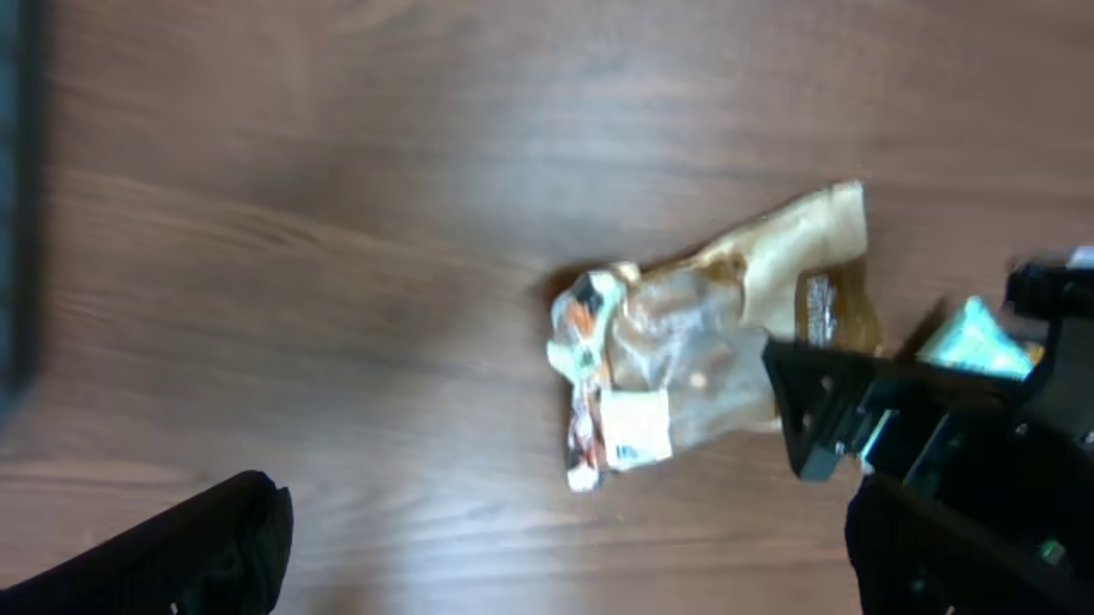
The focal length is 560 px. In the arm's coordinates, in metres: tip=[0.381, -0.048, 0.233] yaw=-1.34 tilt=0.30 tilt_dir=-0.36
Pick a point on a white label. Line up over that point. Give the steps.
White label: pixel (633, 410)
Where the gripper would land: (479, 281)
Gap right in the image ≈ 0.087 m
Gap up in the image ≈ -0.073 m
Image right, in the arm's axes = (cos(yaw), sin(yaw)) = (cos(-1.34), sin(-1.34)) = (0.229, -0.973)
Image up, in the arm's axes = (-sin(yaw), cos(yaw)) = (0.973, 0.229)
Move = gap right × image right + gap up × image up = 0.087 × (0.229, -0.973) + (-0.073) × (0.973, 0.229) = (-0.051, -0.101) m
Target = tip + move = (0.381, -0.048) + (-0.051, -0.101) = (0.330, -0.149) m
Length of the move = √((-0.051)² + (-0.101)²) = 0.113 m
Lined up already (within 0.02 m)? 0.113 ≥ 0.02, so no
